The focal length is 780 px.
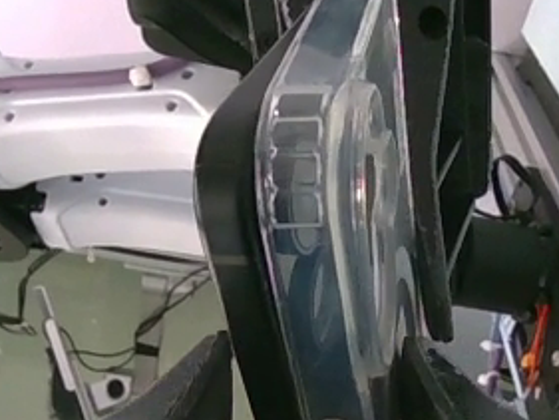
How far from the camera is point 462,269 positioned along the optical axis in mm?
502

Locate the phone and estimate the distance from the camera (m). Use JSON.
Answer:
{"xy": [253, 235], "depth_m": 0.110}

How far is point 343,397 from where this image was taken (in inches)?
4.60

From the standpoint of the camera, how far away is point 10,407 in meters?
1.16

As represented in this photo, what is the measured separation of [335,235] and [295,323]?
0.58 inches

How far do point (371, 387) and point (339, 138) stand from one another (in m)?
0.04

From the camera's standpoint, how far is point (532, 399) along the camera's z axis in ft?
1.66

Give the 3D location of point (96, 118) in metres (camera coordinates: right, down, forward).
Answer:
(-0.094, -0.047, 0.410)

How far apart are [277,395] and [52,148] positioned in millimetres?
341

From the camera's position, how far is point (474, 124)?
24.4 centimetres

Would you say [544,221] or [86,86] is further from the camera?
[544,221]

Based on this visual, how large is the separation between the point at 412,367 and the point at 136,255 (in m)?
0.81

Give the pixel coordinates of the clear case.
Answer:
(363, 273)

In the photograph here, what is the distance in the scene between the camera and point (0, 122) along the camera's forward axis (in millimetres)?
427

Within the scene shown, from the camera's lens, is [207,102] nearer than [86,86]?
Yes

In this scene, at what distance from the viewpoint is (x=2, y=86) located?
1.425 feet

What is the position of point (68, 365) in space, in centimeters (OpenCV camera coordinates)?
(-21.7, 16.1, 80.6)

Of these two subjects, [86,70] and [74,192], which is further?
[74,192]

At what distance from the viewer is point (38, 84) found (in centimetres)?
42.7
